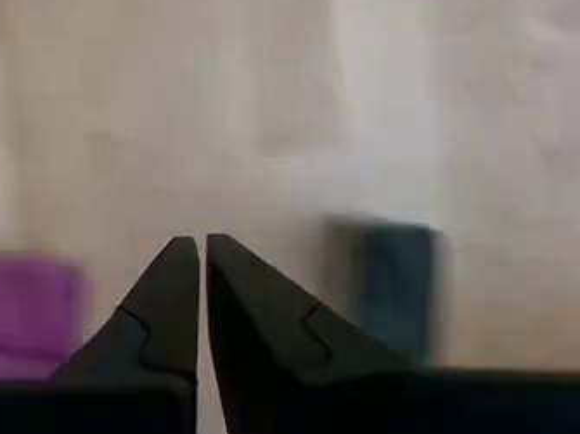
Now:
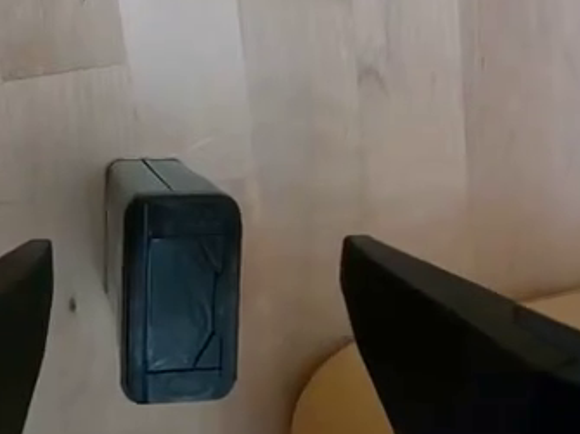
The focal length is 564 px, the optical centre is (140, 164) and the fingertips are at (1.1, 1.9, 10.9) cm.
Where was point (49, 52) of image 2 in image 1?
[291, 140]
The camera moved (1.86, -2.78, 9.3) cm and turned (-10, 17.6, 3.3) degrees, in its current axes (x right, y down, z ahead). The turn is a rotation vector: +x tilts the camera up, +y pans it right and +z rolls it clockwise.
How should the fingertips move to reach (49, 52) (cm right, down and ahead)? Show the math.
Same point in image 1: (291, 140)
Lens distortion: small
With the camera's turn undone = (291, 140) rotated by (10, -17.6, -3.3) degrees = (111, 38)
Parallax in x = 111 − 49 = 62 px
Pixels from centre = 111 − 140 = -29 px
Depth = (focal length × move right − pixels from centre × move ahead) / parallax = (564 × 1.86 − (-29) × 9.3) / 62 = (1049.04 − (-269.7)) / 62 = 1318.74 / 62 = 21.3 cm
Right of the camera = (x − centre x) × depth / focal length = (49 − 140) × 21.3 / 564 = -3.4 cm
Down from the camera = (y − centre y) × depth / focal length = (52 − 164) × 21.3 / 564 = -4.2 cm
From the fingertips = (right, down, depth) − fingertips = (-3.4, -4.2, 21.3) − (1.1, 1.9, 10.9) = (-4.5, -6.1, 10.4) cm
Between the fingers? no
